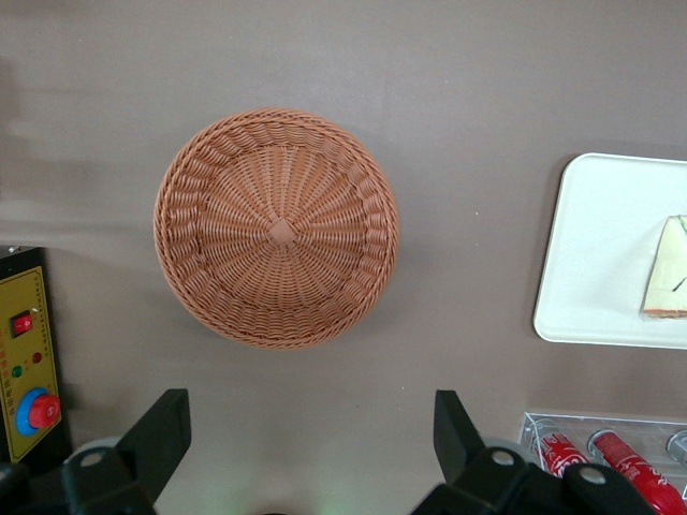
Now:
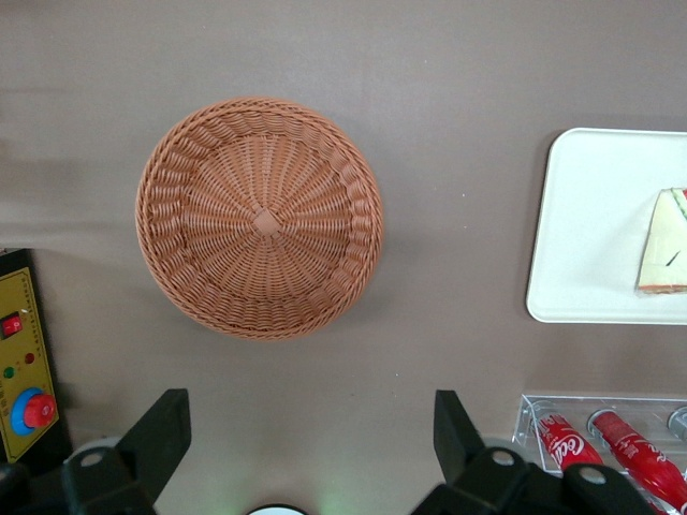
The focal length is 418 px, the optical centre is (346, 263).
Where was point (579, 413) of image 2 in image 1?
[579, 433]
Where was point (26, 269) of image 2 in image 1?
[39, 268]
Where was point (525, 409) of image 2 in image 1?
[528, 427]
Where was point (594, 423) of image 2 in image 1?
[594, 443]
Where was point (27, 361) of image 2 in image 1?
[34, 360]
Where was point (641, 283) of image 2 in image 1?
[646, 307]
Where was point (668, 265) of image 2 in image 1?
[674, 290]
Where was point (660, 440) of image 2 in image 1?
[659, 463]
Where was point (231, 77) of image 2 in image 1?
[255, 88]
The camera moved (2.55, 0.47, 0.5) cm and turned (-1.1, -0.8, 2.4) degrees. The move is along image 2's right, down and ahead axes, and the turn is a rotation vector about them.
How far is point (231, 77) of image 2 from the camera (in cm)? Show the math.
Match in image 1: (255, 88)
Lens distortion: small
With the camera's turn undone = (255, 88) rotated by (1.1, 0.8, -2.4) degrees = (253, 83)
Parallax in x = 253 - 231 = 22 px
Pixels from centre = 253 - 346 = -93 px
Depth = (focal length * move right - pixels from centre * move ahead) / parallax = (418 * 2.55 - (-93) * 0.5) / 22 = (1065.9 - (-46.5)) / 22 = 1112.4 / 22 = 50.6 cm
